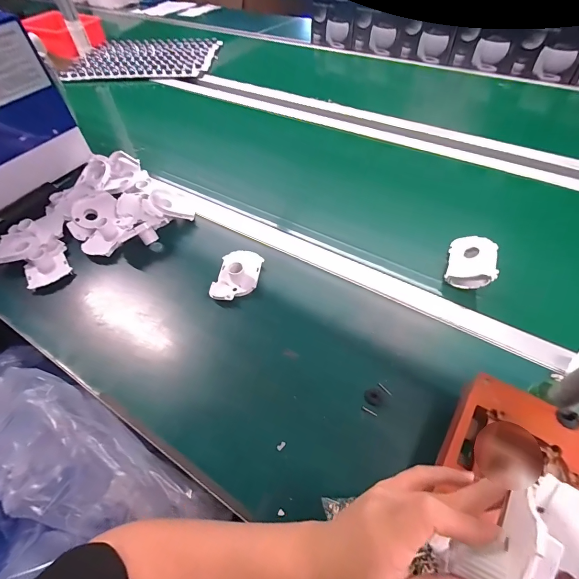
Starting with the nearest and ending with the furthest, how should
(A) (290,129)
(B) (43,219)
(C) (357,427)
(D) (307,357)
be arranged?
1. (C) (357,427)
2. (D) (307,357)
3. (B) (43,219)
4. (A) (290,129)

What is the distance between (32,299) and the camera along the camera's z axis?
54.9cm

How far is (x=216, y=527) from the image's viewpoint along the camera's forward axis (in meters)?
0.298

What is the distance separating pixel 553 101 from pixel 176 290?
1179 millimetres

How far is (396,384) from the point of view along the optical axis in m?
0.439

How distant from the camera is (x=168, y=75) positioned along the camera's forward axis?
3.422 ft

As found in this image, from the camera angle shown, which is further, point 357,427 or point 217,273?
point 217,273

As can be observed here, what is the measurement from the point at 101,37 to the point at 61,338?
120.8cm

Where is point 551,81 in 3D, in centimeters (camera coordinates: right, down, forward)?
(73.2, -58.2, 94.2)

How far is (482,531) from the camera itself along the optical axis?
190mm

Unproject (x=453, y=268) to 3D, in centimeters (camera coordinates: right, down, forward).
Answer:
(26.0, -3.3, 53.3)

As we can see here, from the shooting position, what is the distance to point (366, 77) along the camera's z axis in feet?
3.854

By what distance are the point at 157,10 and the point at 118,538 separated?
6.370ft

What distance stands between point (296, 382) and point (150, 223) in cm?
37.2

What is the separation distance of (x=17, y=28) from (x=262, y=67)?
0.779 meters

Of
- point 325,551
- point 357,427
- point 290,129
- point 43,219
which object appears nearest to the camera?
point 325,551

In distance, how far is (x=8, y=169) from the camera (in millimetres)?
637

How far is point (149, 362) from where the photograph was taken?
1.547ft

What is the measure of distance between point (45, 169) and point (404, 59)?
1.072m

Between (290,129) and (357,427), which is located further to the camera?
(290,129)

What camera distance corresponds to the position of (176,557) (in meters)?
0.287

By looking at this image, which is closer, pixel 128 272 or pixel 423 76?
pixel 128 272

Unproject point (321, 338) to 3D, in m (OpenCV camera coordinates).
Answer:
(0.046, 0.070, 0.485)
